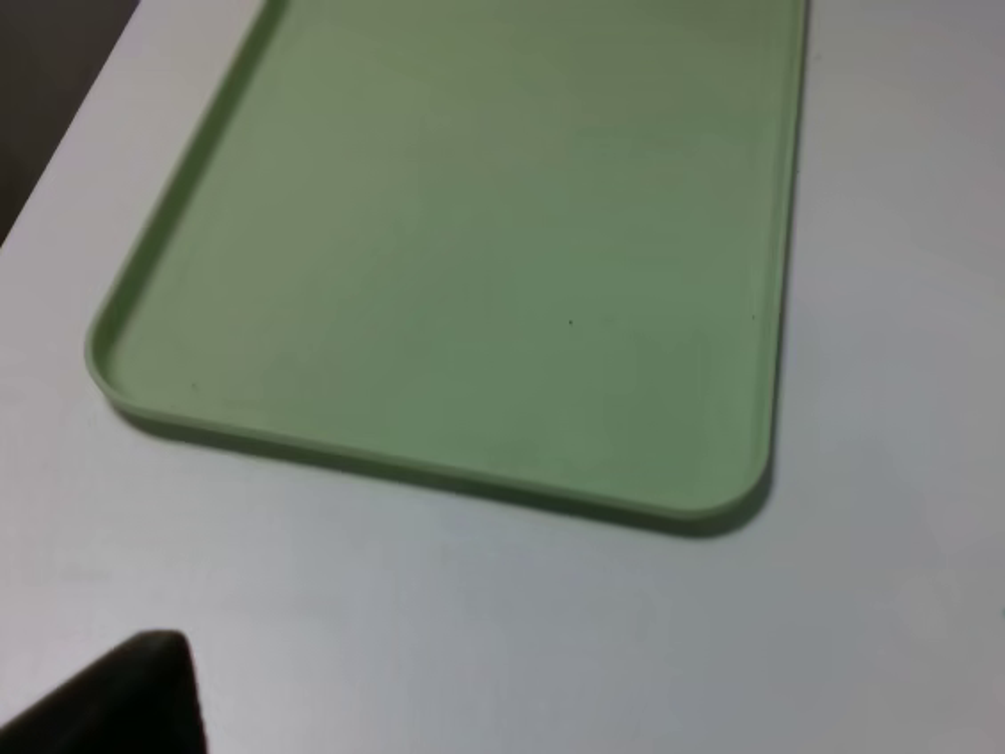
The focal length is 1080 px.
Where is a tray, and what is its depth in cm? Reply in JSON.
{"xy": [481, 230], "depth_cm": 46.4}
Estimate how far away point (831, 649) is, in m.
0.370
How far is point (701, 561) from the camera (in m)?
0.386
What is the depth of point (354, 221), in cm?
46.2
